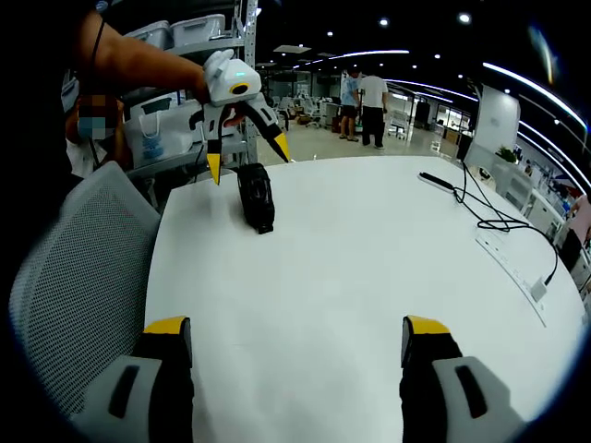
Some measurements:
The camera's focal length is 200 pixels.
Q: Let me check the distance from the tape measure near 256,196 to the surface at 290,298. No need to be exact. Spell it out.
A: sixteen centimetres
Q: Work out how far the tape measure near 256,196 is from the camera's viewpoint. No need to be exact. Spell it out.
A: twenty-eight centimetres
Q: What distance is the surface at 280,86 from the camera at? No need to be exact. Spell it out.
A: four hundred sixty-six centimetres
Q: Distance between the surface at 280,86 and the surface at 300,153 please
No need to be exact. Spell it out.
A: three hundred fifty-six centimetres
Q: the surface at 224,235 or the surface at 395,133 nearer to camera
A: the surface at 224,235
